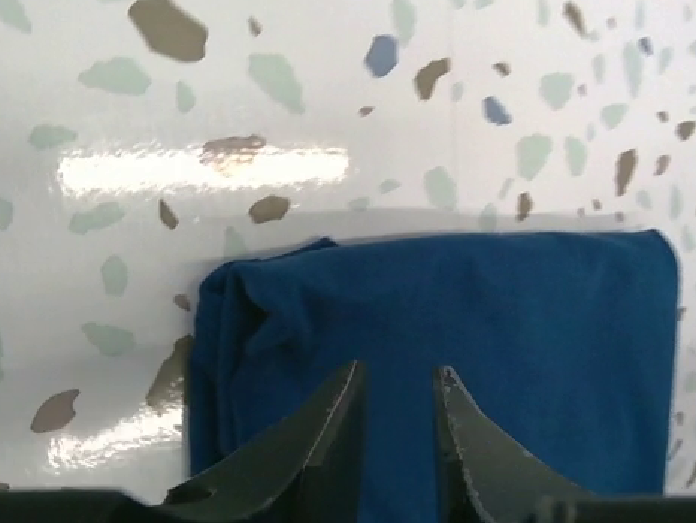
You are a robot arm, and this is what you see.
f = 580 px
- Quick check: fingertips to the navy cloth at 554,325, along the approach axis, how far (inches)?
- 2.9 in
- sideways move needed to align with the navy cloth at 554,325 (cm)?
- right by 6.4 cm
